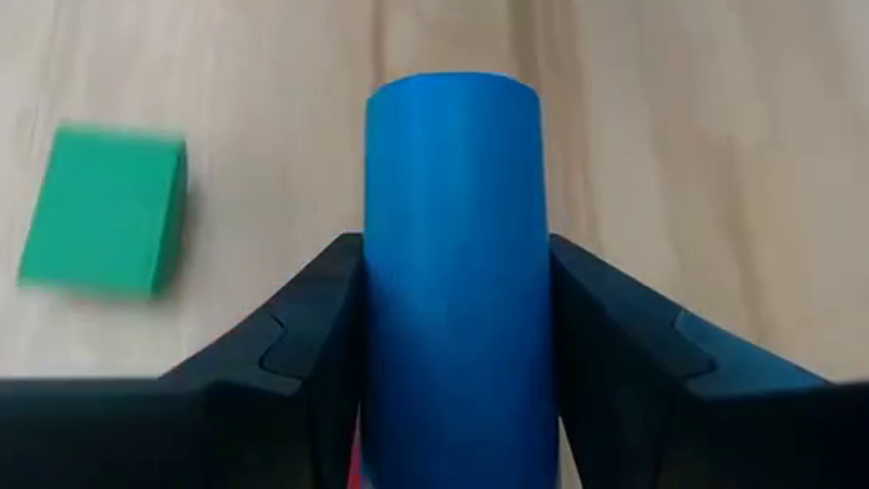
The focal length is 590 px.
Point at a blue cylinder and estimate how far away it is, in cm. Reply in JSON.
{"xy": [457, 254], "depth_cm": 8.1}
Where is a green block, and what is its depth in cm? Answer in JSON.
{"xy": [104, 210], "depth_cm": 13.3}
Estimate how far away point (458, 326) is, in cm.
7.8
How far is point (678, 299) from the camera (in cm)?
17.8
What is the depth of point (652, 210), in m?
0.186
